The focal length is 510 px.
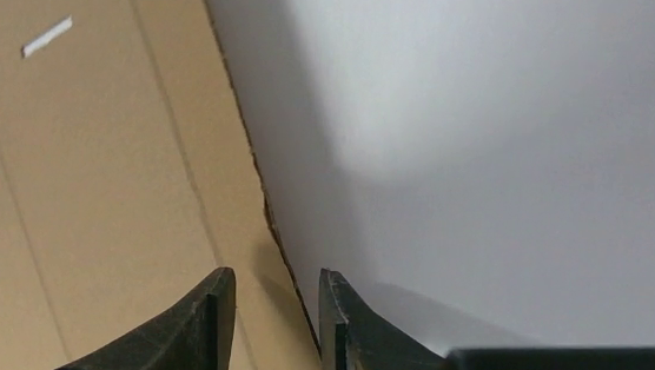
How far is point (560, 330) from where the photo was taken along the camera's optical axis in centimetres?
14.3

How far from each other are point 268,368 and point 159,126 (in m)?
0.093

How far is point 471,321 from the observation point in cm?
15.0

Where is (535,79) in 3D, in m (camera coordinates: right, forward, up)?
(0.055, 0.140, 0.028)

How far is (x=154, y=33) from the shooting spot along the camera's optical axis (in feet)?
0.585

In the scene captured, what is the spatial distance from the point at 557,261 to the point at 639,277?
20 mm

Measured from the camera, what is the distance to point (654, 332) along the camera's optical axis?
135mm

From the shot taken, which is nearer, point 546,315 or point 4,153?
point 546,315

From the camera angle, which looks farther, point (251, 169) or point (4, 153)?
point (4, 153)

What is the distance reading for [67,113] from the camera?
19.4 centimetres

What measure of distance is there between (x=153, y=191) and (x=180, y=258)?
0.027 m

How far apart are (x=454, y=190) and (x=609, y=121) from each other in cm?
4.2

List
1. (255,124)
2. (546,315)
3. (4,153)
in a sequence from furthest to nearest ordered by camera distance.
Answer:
(4,153) > (255,124) > (546,315)

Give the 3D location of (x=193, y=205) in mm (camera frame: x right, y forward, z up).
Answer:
(-47, 178, -7)

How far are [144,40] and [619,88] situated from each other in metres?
0.148

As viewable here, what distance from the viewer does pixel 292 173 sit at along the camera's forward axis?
0.165m

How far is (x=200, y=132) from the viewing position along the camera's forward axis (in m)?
0.175

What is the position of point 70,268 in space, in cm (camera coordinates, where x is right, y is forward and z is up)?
(-10.5, 19.9, -3.4)

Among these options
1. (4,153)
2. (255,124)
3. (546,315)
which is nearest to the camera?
(546,315)

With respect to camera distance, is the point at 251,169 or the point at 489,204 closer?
the point at 489,204

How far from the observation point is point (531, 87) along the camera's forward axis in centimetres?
14.0

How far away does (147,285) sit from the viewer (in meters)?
0.187

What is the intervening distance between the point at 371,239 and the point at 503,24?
0.070 meters
